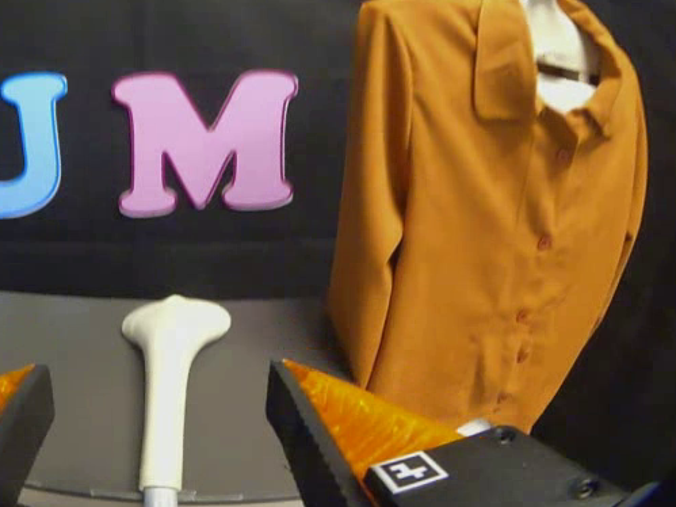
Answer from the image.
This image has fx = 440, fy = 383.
**Question:** Could you tell me how far apart the point at (305, 77) and the orange shirt seen at (480, 220) really are? Round it. Write numbers in words.
**Answer:** Fifty-nine centimetres.

**Question:** Could you tell me how far apart the point at (156, 168) and the point at (49, 96) really are? Round it. Write numbers in words.
**Answer:** Twenty-six centimetres.

**Question:** Could you tell me how far apart the point at (194, 294) and the point at (214, 205) really are? Round it. Write numbers in words.
**Answer:** Twenty-five centimetres.

**Question:** Could you tell me how far apart the point at (290, 338) and the point at (90, 110) really are? Round it. Write numbers in words.
**Answer:** Fifty-eight centimetres.

